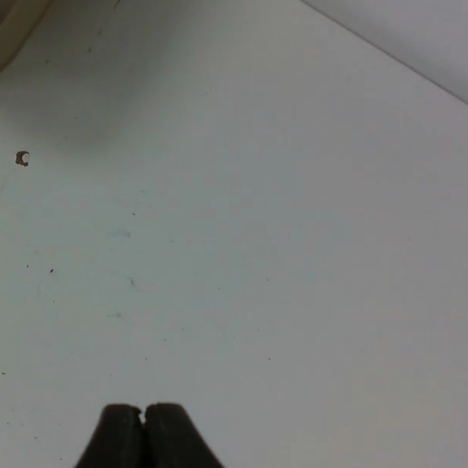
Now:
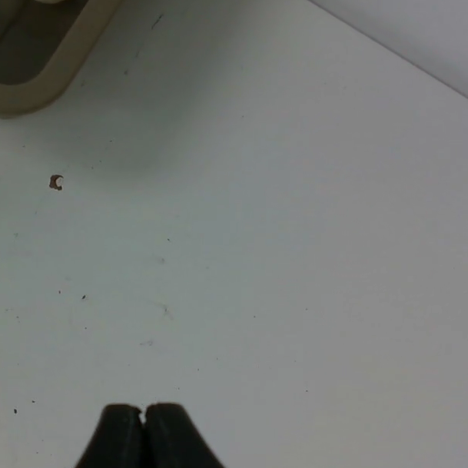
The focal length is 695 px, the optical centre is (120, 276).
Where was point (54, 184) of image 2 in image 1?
[20, 160]
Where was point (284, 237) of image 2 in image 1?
[245, 211]
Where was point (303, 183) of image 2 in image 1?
[262, 159]
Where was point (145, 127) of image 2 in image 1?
[109, 105]
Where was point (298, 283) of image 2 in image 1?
[259, 255]
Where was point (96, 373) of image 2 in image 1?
[63, 344]
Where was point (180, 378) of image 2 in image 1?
[145, 348]
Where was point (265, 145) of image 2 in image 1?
[226, 122]
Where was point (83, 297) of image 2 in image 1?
[50, 271]
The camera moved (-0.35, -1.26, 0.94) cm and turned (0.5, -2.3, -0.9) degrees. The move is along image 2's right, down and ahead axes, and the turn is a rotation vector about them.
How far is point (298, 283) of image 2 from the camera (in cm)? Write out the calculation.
In image 1: (259, 255)
Lens distortion: small
Corrected for the turn = (259, 255) rotated by (-0.5, 2.3, 0.9) degrees = (289, 263)
Shift in y = 263 - 283 = -20 px
Pixels from centre = 263 - 276 = -13 px
Depth = (focal length × move down - pixels from centre × move ahead) / shift = (695 × (-1.26) - (-13) × 0.94) / (-20) = (-875.7 - (-12.22)) / (-20) = -863.48 / (-20) = 43.2 cm
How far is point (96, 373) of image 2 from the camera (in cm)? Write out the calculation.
In image 1: (63, 344)
Lens distortion: small
Corrected for the turn = (63, 344) rotated by (-0.5, 2.3, 0.9) degrees = (90, 349)
Shift in y = 349 - 373 = -24 px
Pixels from centre = 349 - 276 = 73 px
Depth = (focal length × move down - pixels from centre × move ahead) / shift = (695 × (-1.26) - 73 × 0.94) / (-24) = (-875.7 - 68.62) / (-24) = -944.32 / (-24) = 39.3 cm
